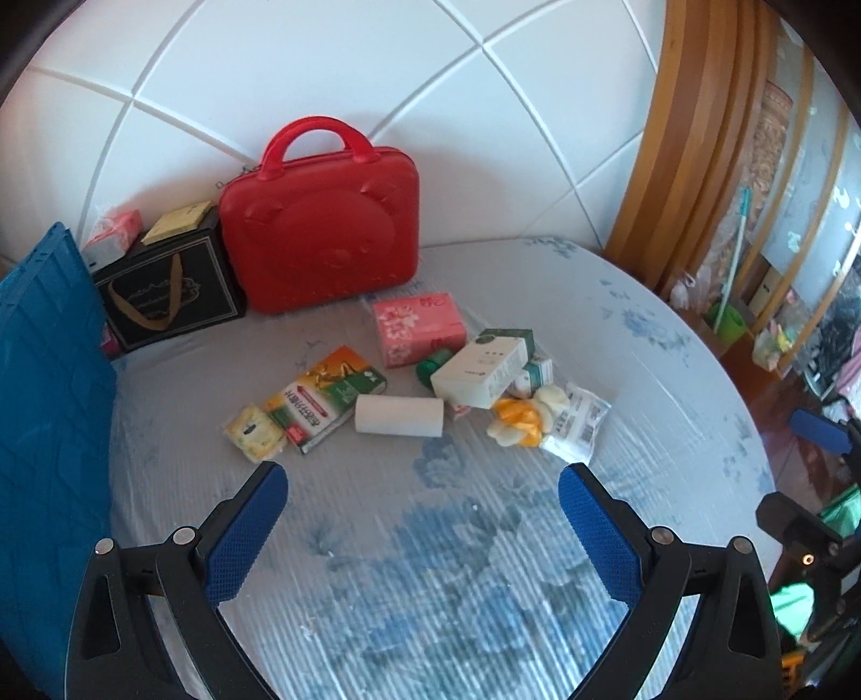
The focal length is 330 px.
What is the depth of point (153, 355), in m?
0.45
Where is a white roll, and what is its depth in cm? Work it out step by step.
Location: (378, 414)
Opposite edges: (355, 413), (443, 418)
Size in pixels = √((443 − 355)² + (418 − 413)²) = 88 px
True size ≈ 10.0 cm
Distance from the camera = focal length × true size / size in pixels = 330 × 10.0 / 88 = 37.5 cm
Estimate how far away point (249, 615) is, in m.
0.24
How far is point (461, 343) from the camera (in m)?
0.46
